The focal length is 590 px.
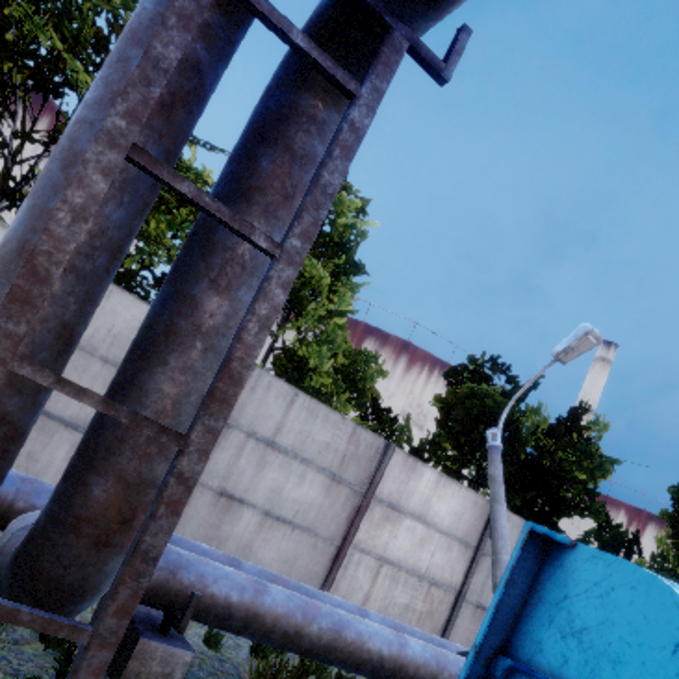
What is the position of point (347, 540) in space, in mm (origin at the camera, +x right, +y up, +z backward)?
(118, -3314, -9408)

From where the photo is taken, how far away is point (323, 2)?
3818mm

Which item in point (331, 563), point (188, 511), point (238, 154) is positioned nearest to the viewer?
point (238, 154)

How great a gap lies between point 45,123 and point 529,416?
66755 millimetres

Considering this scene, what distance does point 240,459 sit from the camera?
8.55 m

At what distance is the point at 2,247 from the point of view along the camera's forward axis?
304 centimetres

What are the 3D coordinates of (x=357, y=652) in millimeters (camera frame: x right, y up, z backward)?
(181, -3363, -6050)

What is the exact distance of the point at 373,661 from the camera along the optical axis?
616 centimetres

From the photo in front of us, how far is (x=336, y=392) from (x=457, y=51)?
12.4 meters

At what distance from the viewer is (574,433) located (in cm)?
1858

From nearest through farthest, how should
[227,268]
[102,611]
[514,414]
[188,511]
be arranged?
1. [102,611]
2. [227,268]
3. [188,511]
4. [514,414]

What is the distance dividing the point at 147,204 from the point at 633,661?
4.37 metres

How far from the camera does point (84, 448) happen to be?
3.21 m

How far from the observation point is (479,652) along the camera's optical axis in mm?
5145

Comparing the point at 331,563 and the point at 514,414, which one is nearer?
the point at 331,563

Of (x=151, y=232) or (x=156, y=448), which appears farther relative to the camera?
(x=151, y=232)

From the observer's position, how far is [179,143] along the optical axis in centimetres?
352

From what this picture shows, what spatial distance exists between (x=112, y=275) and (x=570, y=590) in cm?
431

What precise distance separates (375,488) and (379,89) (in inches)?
287

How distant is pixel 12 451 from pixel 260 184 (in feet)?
6.77

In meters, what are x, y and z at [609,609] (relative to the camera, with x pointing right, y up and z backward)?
(2.03, -2.06, -4.43)

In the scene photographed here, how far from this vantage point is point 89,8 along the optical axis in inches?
357

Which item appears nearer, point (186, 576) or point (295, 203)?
point (295, 203)
